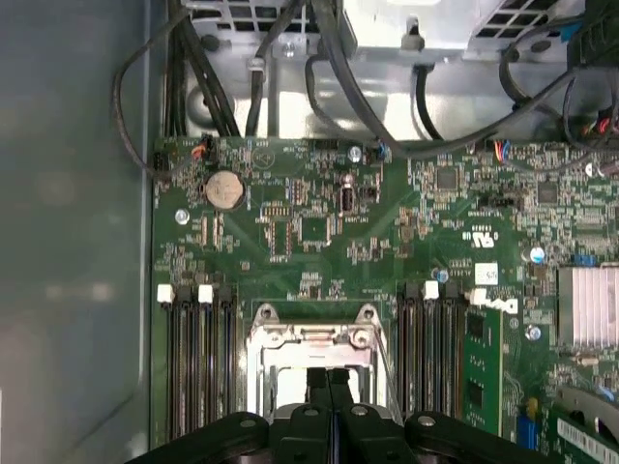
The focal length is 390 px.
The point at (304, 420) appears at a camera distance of 4.2in.
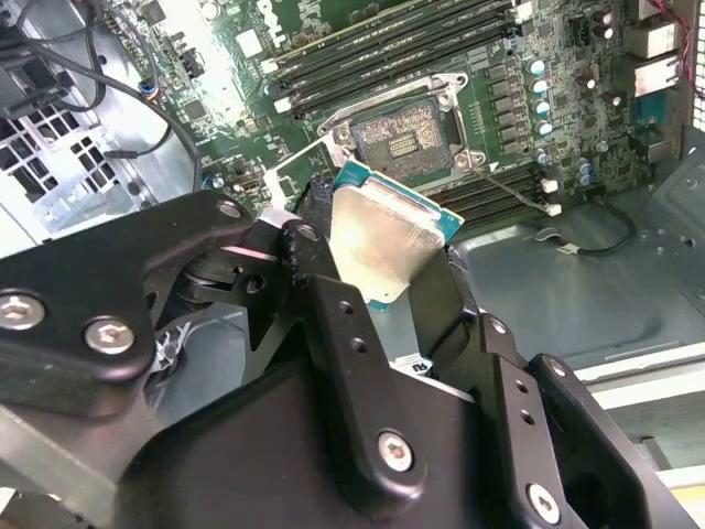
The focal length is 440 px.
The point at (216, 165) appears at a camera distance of 12.3in.
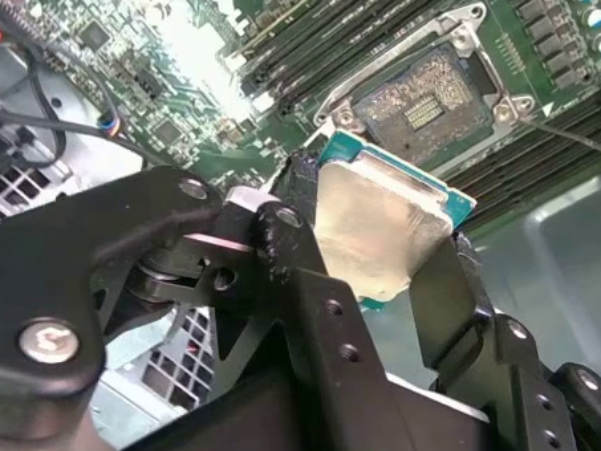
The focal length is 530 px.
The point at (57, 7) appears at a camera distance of 10.7in.
